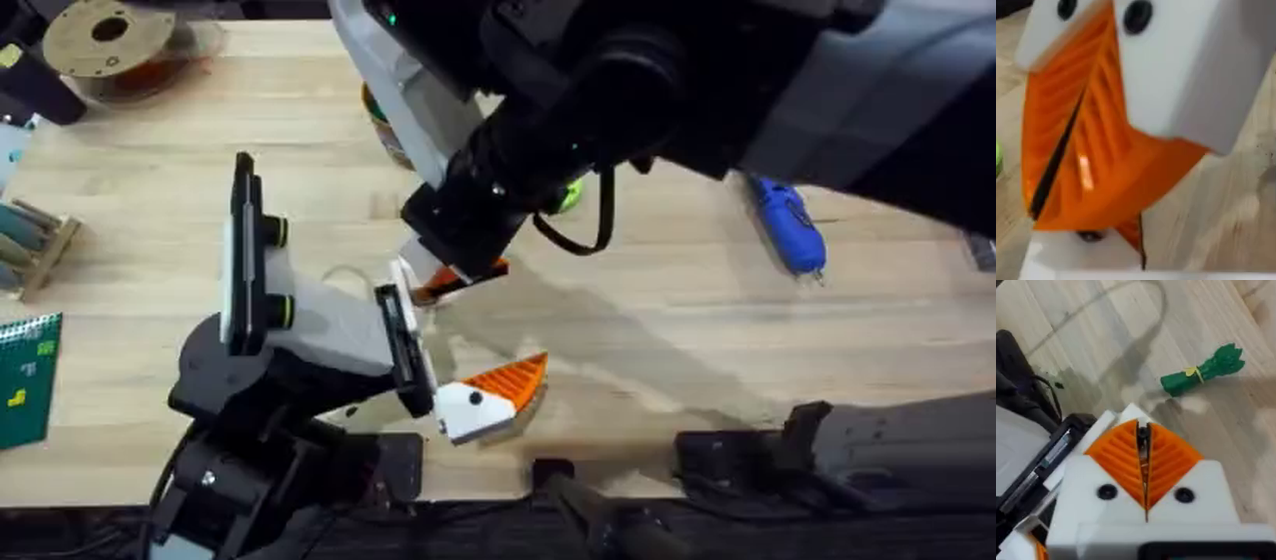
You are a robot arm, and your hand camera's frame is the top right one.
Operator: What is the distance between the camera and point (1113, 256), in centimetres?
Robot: About 11.1 centimetres from the camera.
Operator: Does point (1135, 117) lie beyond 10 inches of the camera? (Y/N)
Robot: N
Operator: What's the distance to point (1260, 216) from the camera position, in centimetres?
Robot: 40.7 centimetres, roughly.
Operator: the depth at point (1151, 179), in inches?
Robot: Roughly 4.5 inches from the viewpoint.
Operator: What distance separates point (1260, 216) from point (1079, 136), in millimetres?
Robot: It's about 334 millimetres.
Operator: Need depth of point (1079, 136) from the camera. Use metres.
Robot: The camera is 0.131 metres from point (1079, 136).
